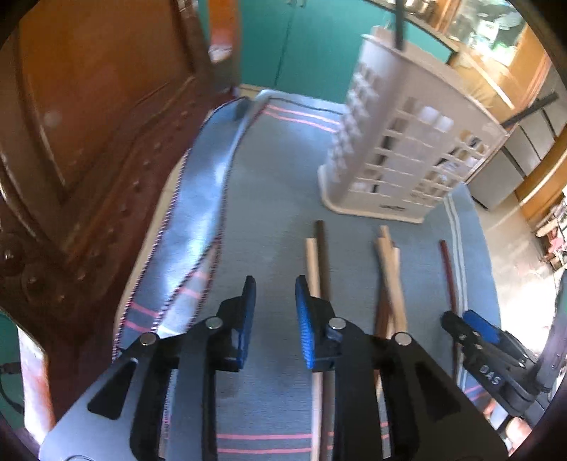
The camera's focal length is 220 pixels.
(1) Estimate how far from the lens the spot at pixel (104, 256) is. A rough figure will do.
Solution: 7 centimeters.
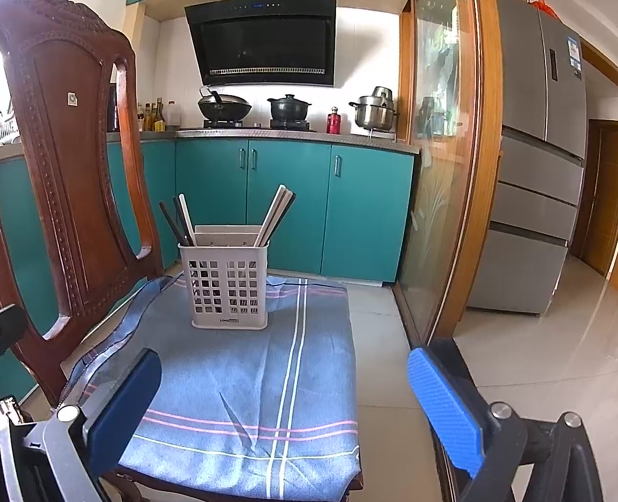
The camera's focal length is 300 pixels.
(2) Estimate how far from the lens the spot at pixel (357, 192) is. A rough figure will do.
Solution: 147 centimeters.
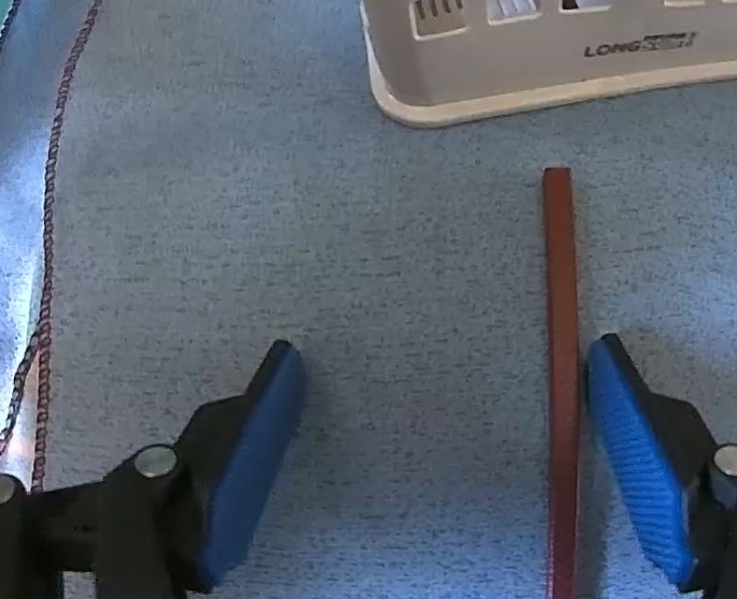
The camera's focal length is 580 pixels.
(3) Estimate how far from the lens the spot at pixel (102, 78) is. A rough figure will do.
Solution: 15 centimeters.
